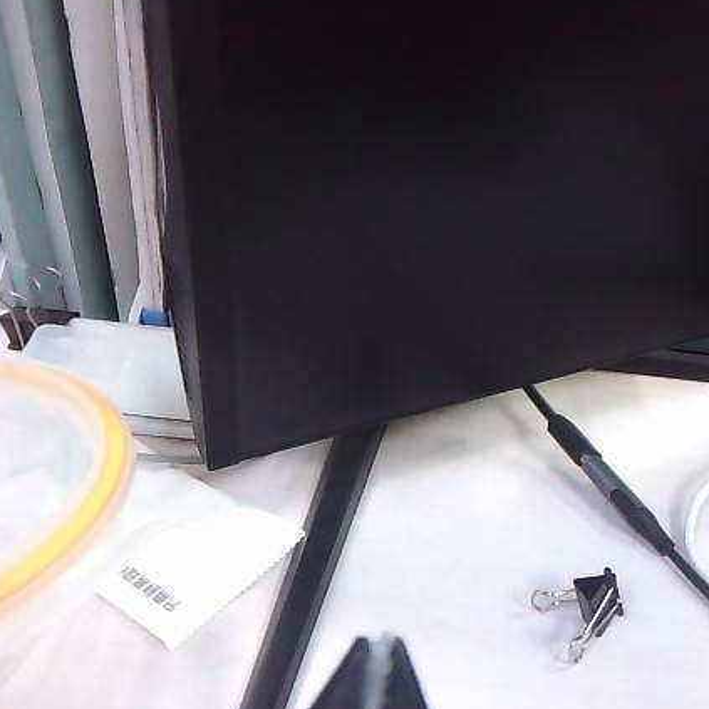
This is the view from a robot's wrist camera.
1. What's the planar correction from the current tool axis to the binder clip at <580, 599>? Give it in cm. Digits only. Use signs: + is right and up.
+5.7, -15.0
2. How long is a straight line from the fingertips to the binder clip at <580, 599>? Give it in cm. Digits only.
22.3
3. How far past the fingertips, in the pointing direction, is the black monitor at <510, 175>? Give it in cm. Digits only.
24.4
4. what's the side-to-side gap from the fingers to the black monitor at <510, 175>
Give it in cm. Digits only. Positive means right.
+2.9
